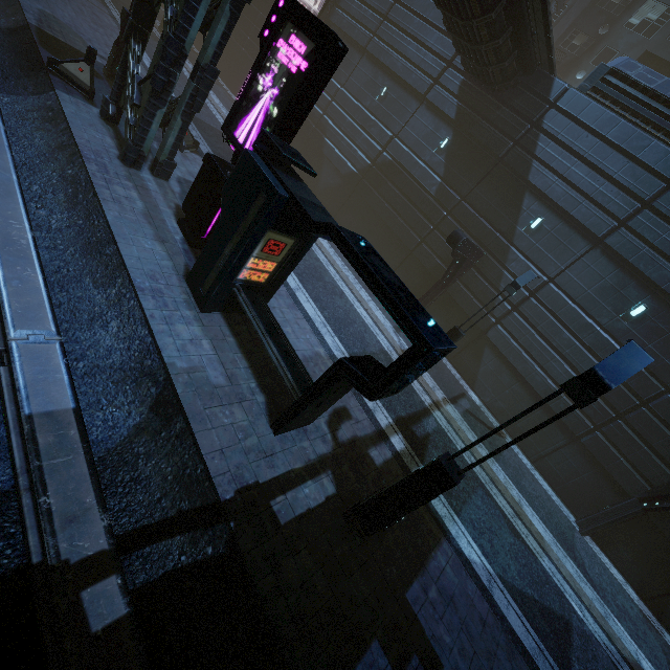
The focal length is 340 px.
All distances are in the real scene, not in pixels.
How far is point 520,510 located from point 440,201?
1473 cm

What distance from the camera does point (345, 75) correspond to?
71.8ft

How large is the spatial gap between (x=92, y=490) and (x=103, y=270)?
495 centimetres

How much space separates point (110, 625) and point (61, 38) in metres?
19.7

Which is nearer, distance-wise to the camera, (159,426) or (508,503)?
(159,426)

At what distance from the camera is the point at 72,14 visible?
16078 mm

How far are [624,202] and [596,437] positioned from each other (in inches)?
381

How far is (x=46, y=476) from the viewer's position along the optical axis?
4457mm

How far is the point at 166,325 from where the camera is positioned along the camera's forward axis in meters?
7.04

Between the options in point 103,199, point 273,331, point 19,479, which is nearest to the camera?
point 19,479

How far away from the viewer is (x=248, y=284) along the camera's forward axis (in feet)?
26.8

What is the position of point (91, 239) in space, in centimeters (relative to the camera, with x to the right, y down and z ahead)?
(-576, -227, 793)

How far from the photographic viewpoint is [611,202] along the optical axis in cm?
1377

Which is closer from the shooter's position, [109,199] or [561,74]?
[109,199]

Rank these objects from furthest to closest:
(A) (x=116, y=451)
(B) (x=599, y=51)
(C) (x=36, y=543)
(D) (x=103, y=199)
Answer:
(B) (x=599, y=51) → (D) (x=103, y=199) → (A) (x=116, y=451) → (C) (x=36, y=543)

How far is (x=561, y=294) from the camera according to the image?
48.5ft

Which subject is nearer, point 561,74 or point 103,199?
point 103,199

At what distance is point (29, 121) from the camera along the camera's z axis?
9.85m

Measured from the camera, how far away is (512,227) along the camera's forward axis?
52.9ft

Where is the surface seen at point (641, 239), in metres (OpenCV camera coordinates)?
(12.20, -3.82, 13.35)

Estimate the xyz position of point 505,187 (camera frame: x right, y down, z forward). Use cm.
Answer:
(828, -716, 1631)

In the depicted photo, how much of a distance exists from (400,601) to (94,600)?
16.4 feet

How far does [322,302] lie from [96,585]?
993cm
